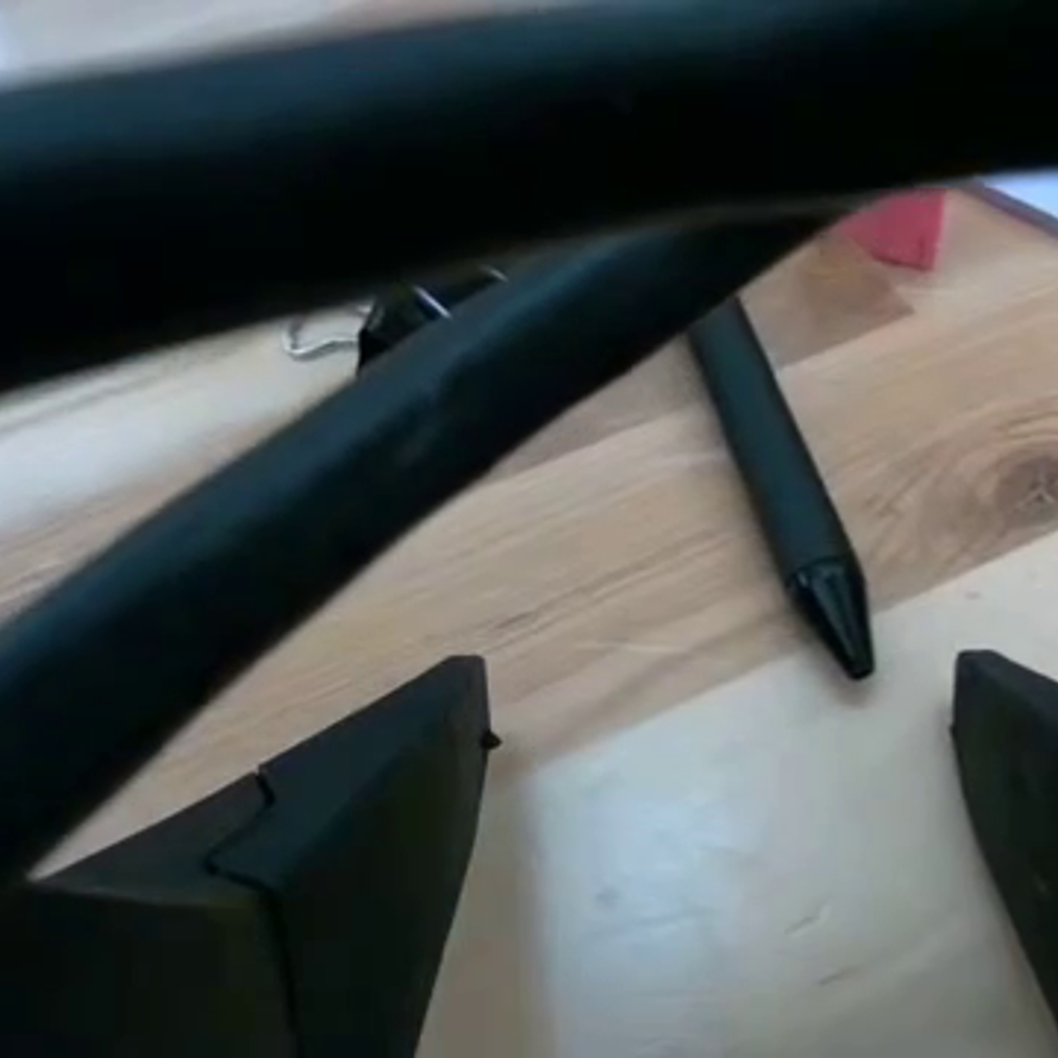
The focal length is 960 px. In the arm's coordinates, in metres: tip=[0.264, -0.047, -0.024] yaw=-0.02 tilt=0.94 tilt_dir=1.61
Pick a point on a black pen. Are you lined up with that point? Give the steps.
Black pen: at (780, 501)
Going straight down, the gripper lands at: (726, 705)
Offset right in the picture: about 0.008 m
Offset up in the picture: about 0.022 m
Picture right, in the arm's axes = (cos(yaw), sin(yaw)) = (cos(-0.02), sin(-0.02)) = (1.000, -0.020)
Picture up, in the arm's axes = (-sin(yaw), cos(yaw)) = (0.020, 1.000)
Move = offset right * picture right + offset up * picture up = 0.008 * (1.000, -0.020) + 0.022 * (0.020, 1.000) = (0.008, 0.022) m
New position = tip + move = (0.264, -0.047) + (0.008, 0.022) = (0.272, -0.025) m
Distance to move = sqrt(0.008^2 + 0.022^2) = 0.023 m
Lined up (within 0.02 m)? 0.023 >= 0.02, so no
